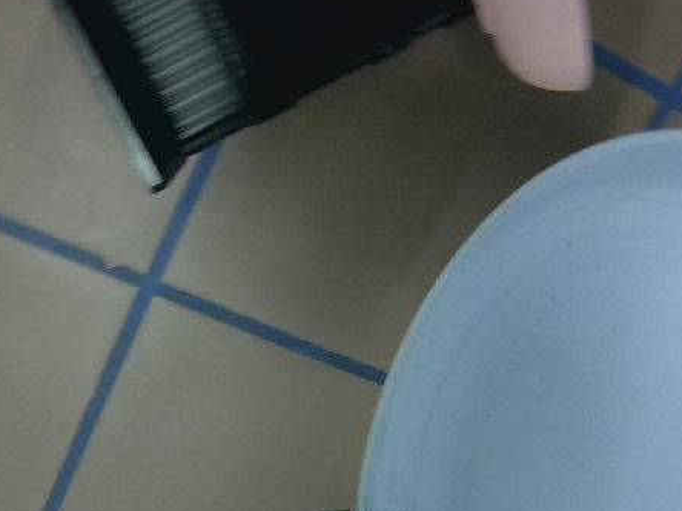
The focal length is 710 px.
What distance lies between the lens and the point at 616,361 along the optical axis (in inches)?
8.77

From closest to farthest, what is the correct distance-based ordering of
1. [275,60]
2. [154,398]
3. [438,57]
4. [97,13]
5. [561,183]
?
[561,183] < [97,13] < [275,60] < [438,57] < [154,398]

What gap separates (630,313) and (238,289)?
10.64 inches

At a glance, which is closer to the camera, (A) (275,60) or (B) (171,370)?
(A) (275,60)

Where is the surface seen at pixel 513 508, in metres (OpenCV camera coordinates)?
(0.048, 0.071, 0.199)

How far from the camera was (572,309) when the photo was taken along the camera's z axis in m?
0.22

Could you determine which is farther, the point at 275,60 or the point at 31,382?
the point at 31,382

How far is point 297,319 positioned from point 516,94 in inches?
7.60

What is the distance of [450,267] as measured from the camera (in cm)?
18.6

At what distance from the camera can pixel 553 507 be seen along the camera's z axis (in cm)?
20.7

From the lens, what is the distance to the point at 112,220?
1.388 feet

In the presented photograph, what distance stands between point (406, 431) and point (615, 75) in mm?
339

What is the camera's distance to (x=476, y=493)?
19.4 cm

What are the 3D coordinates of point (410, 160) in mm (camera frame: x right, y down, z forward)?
(42, -58, 442)

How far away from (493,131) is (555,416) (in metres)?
0.27

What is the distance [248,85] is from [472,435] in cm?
25.9

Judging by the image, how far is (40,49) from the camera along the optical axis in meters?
0.39

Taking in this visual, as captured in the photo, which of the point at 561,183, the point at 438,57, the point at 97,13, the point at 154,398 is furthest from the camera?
the point at 154,398

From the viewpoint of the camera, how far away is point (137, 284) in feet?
1.43

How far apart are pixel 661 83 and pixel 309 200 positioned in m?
0.23

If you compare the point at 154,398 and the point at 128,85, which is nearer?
the point at 128,85

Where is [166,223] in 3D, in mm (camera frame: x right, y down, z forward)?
(-106, -20, 429)

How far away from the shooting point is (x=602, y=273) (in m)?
0.22
